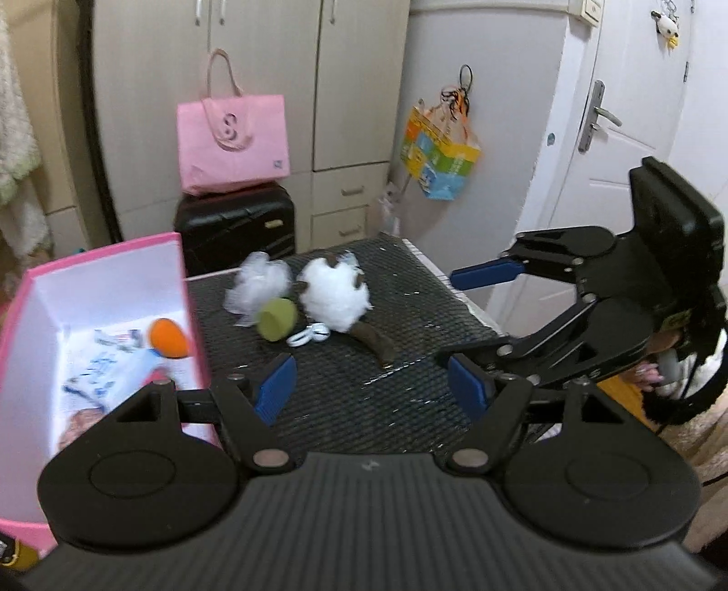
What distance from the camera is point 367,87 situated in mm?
1066

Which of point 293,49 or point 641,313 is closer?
point 641,313

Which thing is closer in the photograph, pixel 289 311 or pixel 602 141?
pixel 289 311

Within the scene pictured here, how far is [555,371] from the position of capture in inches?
5.94

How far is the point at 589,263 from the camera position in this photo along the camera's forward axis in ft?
0.649

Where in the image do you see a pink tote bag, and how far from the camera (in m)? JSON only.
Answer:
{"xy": [232, 141], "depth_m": 0.835}

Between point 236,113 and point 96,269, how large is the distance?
2.327 ft

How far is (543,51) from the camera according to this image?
61.4 cm

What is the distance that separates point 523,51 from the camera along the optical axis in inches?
26.32

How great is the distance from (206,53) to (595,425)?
108.2cm

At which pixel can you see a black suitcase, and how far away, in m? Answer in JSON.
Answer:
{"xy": [237, 227], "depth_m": 0.882}

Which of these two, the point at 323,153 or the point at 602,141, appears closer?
the point at 602,141

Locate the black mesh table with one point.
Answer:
(409,291)

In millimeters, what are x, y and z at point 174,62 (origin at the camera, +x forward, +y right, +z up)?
(687, -542, 614)

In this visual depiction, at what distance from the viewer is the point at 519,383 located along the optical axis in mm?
100

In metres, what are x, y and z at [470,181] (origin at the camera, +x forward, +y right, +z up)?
(0.977, 0.312, 0.308)

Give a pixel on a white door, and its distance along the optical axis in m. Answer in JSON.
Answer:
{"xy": [627, 113], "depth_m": 0.765}

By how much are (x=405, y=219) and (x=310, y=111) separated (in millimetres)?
573

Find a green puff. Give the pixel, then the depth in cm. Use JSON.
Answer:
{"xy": [277, 320], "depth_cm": 35.4}

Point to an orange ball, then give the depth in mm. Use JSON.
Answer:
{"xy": [169, 345], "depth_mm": 308}

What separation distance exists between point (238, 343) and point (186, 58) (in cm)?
85.7

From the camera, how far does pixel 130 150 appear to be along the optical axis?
2.498 feet

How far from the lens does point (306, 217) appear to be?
4.165 feet
